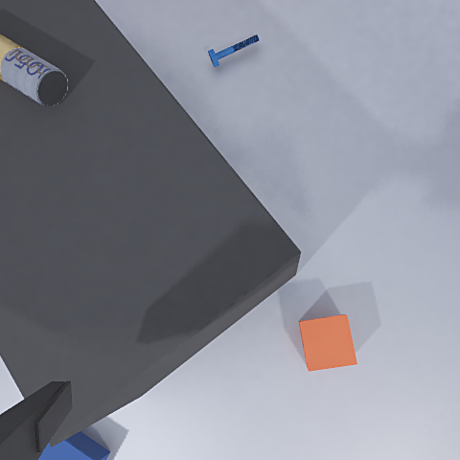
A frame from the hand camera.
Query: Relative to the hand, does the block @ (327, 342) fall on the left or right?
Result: right
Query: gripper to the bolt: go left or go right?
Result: left
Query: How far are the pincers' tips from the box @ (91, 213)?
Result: about 8.8 cm
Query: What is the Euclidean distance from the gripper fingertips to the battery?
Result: about 14.5 cm
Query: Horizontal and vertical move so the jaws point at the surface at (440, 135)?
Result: right: 9.6 cm and up: 7.4 cm
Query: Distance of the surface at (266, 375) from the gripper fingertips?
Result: about 9.7 cm
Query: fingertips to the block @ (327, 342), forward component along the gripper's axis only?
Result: about 7.1 cm
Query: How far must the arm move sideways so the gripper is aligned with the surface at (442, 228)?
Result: right: 9.2 cm
